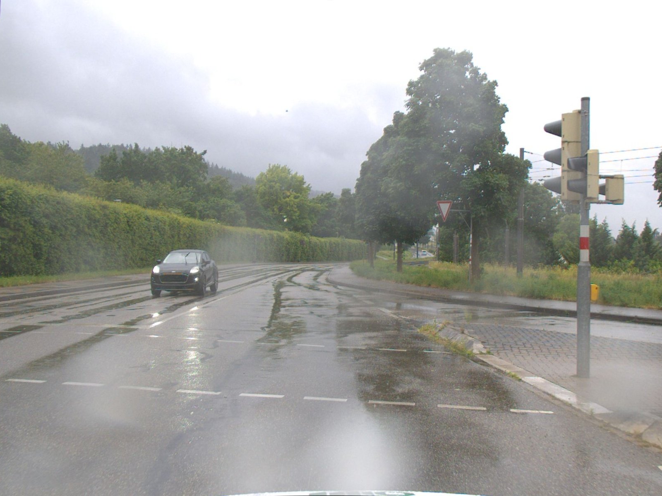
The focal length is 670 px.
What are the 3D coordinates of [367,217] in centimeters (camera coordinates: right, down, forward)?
(204, -163, 3760)

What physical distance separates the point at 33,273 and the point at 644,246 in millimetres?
63751

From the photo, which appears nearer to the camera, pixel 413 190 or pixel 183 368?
pixel 183 368

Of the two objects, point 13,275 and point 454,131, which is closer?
point 454,131

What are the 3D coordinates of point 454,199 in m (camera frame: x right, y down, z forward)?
(4.62, -1.74, 25.11)

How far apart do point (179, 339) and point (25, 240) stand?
65.9 feet

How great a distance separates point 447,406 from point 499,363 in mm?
3221

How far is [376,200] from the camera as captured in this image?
37.1 meters

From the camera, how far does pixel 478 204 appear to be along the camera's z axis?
25428 mm

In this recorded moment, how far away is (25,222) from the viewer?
2787 cm

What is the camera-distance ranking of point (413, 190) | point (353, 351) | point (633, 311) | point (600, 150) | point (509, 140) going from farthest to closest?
1. point (509, 140)
2. point (413, 190)
3. point (633, 311)
4. point (353, 351)
5. point (600, 150)

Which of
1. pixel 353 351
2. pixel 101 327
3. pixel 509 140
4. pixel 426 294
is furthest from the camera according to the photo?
pixel 509 140

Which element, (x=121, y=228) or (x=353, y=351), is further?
(x=121, y=228)

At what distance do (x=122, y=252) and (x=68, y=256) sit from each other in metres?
7.73

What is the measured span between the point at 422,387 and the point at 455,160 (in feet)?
62.3

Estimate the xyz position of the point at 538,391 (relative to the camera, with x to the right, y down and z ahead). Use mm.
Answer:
(2358, 1556, 7625)

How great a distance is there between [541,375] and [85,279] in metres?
26.7

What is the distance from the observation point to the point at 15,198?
27.4m

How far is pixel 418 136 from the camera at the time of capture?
2705cm

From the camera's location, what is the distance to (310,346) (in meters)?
10.7

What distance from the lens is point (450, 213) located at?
24790mm

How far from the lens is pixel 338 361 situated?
932 centimetres

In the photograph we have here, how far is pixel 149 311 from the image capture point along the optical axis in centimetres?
1630
